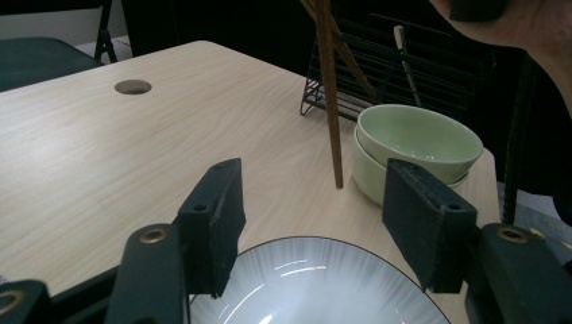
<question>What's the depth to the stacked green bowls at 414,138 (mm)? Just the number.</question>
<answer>342</answer>
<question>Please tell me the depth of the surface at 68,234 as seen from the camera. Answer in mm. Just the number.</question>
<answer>236</answer>
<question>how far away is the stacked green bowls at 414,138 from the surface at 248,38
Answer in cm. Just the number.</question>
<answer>108.5</answer>
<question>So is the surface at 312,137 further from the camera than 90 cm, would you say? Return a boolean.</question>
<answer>False</answer>
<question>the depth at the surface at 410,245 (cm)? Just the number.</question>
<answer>8.4</answer>
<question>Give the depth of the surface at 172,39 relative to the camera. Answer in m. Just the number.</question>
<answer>1.459</answer>
